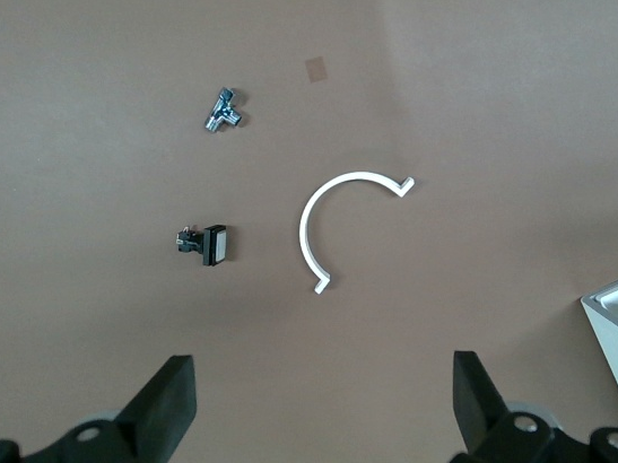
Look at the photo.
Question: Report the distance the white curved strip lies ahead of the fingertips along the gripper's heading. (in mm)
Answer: About 425 millimetres.

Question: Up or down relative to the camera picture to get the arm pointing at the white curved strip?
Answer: Up.

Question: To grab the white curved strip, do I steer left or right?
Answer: Right.

